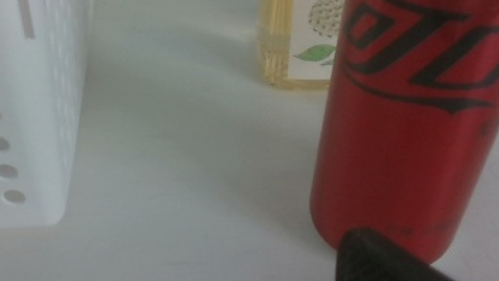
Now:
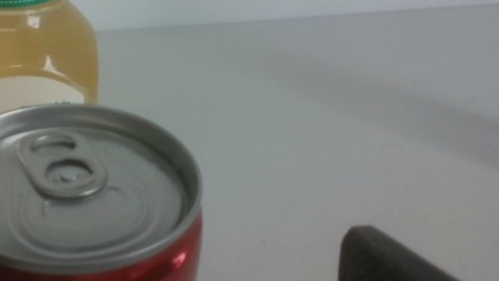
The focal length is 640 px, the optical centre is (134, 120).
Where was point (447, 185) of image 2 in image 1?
out of view
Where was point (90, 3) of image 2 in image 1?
out of view
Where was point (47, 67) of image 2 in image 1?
out of view
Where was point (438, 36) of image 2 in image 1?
out of view
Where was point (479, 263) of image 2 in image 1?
out of view
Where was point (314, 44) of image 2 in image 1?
out of view
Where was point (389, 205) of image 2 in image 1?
out of view
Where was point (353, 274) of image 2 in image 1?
on the gripper
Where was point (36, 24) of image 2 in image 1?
out of view
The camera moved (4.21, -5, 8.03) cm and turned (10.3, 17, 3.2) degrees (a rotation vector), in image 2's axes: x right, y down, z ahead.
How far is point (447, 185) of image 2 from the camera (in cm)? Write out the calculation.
In image 1: out of view, so can't triangulate
Depth ≈ 38.2 cm
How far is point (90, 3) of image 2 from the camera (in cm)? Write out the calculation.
In image 1: out of view, so can't triangulate
Depth ≈ 53.6 cm
